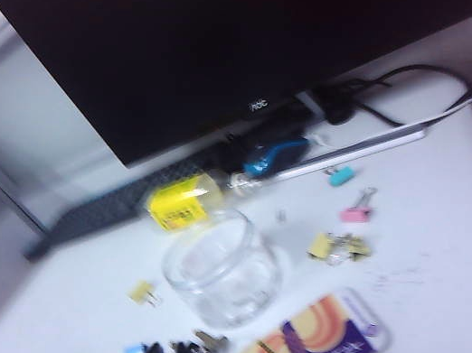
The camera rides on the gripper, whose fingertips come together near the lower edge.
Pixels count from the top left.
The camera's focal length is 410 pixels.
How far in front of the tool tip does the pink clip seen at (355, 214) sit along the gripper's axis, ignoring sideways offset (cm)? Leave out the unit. 26.6
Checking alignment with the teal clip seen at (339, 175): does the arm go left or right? right
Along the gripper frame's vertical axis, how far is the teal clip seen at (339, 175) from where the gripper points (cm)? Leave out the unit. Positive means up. -14.5
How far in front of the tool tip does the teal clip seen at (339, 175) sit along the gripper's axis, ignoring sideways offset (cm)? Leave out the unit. 33.8
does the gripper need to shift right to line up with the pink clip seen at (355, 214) yes
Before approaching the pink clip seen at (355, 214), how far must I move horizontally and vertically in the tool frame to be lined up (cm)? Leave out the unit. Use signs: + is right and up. 14.4, -14.7
